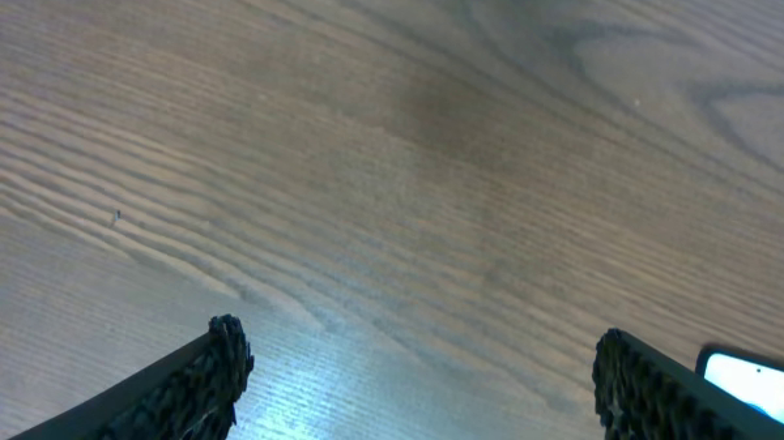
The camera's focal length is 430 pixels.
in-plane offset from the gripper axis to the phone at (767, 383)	right 23.7 centimeters, then down 16.3 centimeters
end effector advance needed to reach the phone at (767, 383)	13.4 centimeters
